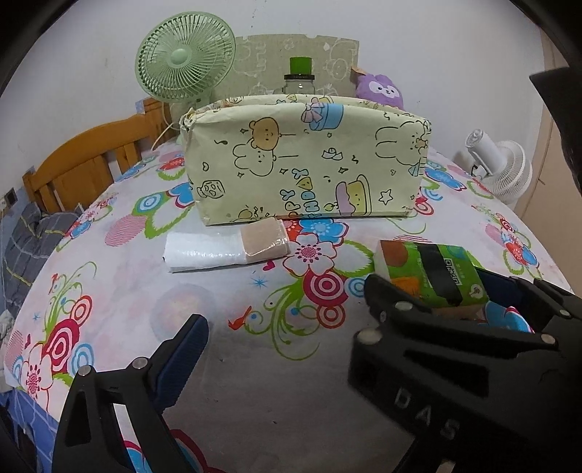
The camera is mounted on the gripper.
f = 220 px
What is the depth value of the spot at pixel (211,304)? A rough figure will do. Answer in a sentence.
In this image, the depth of the spot at pixel (211,304) is roughly 0.13 m.
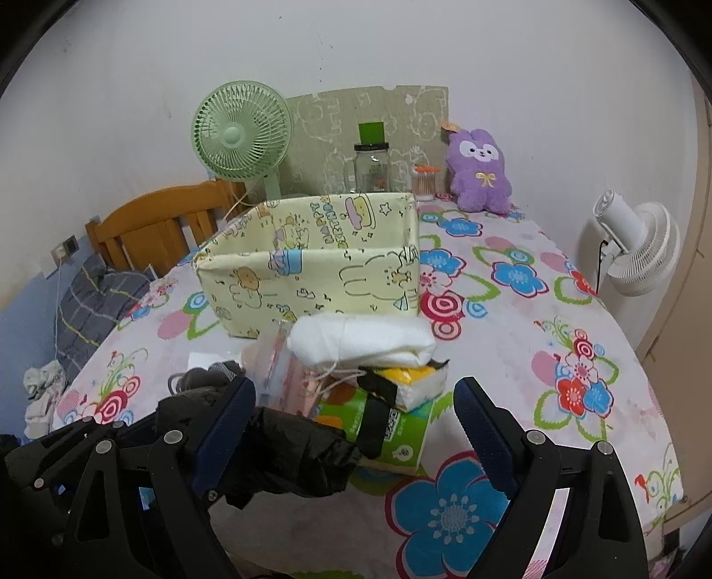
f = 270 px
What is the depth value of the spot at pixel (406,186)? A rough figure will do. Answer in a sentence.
In this image, the depth of the spot at pixel (406,186) is roughly 0.64 m.
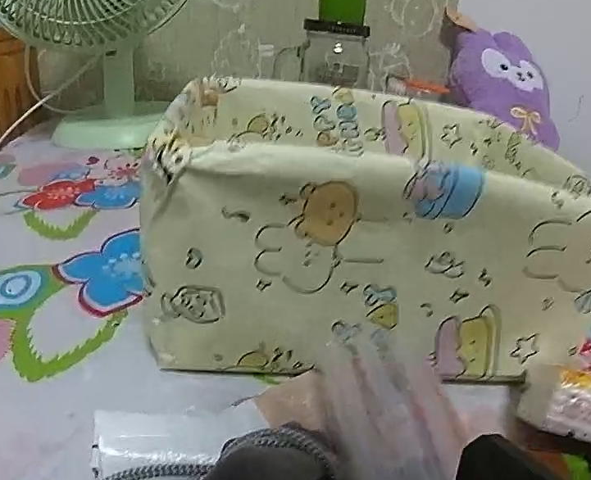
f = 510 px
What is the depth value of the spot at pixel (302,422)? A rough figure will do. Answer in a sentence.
In this image, the depth of the spot at pixel (302,422) is roughly 0.16 m.
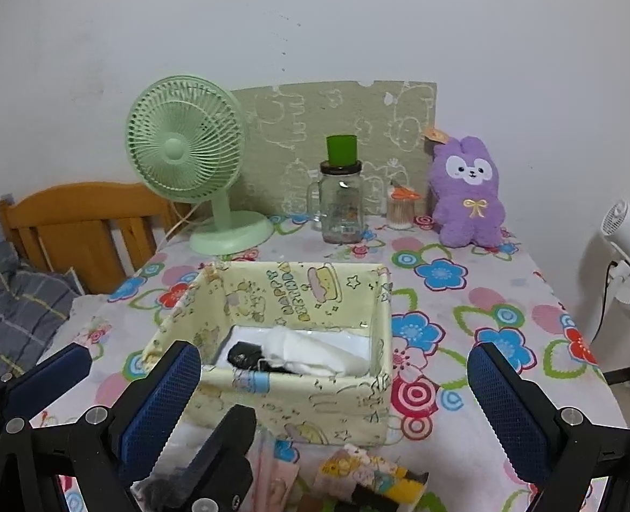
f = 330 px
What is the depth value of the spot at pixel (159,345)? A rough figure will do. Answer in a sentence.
In this image, the depth of the spot at pixel (159,345) is roughly 0.26 m.
